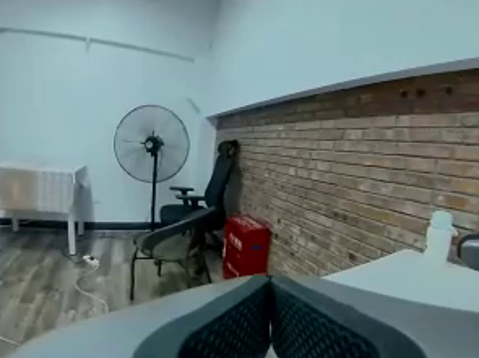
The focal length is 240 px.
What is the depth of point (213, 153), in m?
2.803
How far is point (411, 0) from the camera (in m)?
0.749
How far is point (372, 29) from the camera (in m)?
0.911
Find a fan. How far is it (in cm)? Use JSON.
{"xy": [153, 143], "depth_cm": 229.6}
